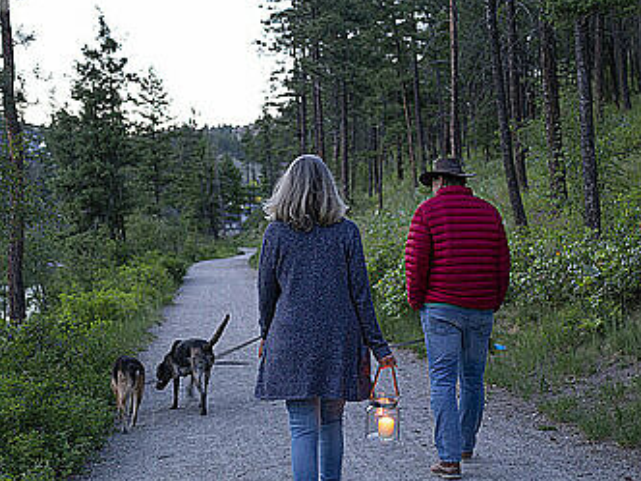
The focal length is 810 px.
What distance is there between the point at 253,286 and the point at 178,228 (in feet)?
72.4

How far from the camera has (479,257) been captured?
238 inches

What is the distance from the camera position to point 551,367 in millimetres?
9542

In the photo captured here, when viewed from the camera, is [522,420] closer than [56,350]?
Yes

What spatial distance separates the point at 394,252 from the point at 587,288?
25.9 ft

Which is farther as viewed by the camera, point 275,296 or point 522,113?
point 522,113

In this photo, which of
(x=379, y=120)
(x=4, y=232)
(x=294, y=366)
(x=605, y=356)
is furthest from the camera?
(x=379, y=120)

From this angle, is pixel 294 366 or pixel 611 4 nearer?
pixel 294 366

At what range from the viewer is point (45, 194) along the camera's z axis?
2105cm

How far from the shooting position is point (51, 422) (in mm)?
7817

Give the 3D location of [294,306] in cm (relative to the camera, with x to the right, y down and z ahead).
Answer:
(-16, 41, 501)

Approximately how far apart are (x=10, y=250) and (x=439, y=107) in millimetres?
35695

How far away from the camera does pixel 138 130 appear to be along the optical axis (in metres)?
51.6

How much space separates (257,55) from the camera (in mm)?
45991

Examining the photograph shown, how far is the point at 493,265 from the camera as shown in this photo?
240 inches

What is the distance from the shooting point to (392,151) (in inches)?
2667

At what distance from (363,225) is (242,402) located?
73.2 feet

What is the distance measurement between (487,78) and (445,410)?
3972 centimetres

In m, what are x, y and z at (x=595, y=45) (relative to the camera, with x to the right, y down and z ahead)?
(10.98, -7.78, 31.94)

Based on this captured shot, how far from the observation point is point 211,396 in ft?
34.3

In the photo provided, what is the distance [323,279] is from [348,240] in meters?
0.29

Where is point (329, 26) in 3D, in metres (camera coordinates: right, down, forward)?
(0.43, -9.90, 37.65)

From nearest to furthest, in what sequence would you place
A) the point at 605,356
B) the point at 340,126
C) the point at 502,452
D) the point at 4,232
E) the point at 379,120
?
1. the point at 502,452
2. the point at 605,356
3. the point at 4,232
4. the point at 340,126
5. the point at 379,120
